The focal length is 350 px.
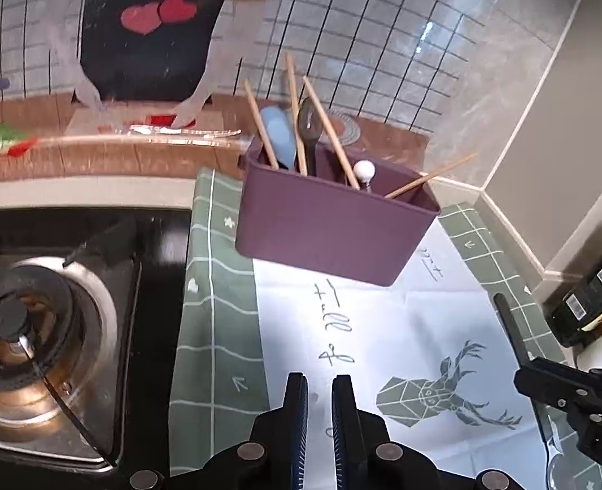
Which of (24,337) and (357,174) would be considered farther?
(357,174)

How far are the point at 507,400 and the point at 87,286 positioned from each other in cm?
42.9

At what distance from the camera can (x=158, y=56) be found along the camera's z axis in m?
0.34

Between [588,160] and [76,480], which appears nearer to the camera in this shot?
[76,480]

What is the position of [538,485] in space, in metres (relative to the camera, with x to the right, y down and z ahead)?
(0.230, 0.223, 0.215)

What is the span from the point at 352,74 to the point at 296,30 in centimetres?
9.1

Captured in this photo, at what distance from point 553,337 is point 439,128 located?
1.101 feet

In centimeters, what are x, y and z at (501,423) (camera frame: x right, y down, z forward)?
(19.6, 16.9, 26.5)

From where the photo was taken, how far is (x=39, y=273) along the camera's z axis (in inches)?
9.19

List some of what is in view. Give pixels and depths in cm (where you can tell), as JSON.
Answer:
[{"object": "purple two-compartment holder", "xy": [333, 231], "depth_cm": 33.0}, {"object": "green-and-white cloth", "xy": [214, 304], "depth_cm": 28.0}, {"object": "gas burner", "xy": [17, 338]}]

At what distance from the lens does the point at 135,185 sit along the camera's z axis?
1.332 feet

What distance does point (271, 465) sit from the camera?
0.226 feet

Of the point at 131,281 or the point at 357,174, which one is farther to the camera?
the point at 357,174

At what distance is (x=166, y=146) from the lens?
1.334 ft

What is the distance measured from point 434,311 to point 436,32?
1.146 ft

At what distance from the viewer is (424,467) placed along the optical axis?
0.07 meters

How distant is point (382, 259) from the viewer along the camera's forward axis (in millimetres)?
350

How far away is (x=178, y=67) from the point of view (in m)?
0.35
